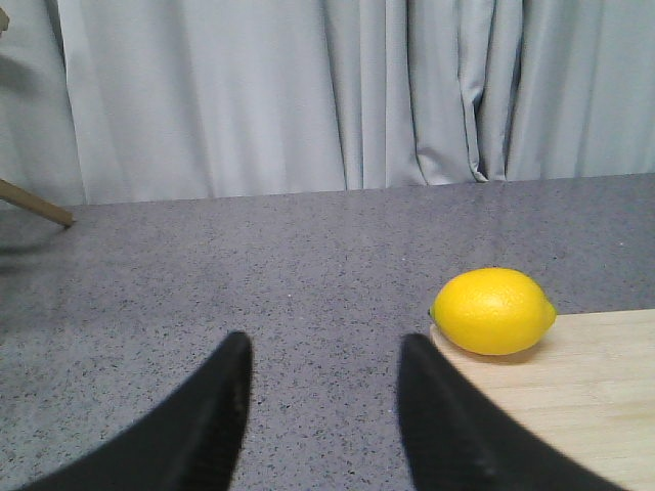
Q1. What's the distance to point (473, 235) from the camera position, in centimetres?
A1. 60.9 cm

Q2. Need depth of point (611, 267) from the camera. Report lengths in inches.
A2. 21.2 in

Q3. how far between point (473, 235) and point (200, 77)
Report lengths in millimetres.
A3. 407 mm

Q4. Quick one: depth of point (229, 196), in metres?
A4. 0.745 m

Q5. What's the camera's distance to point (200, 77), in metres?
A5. 0.671 m

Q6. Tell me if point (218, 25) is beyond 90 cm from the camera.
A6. no

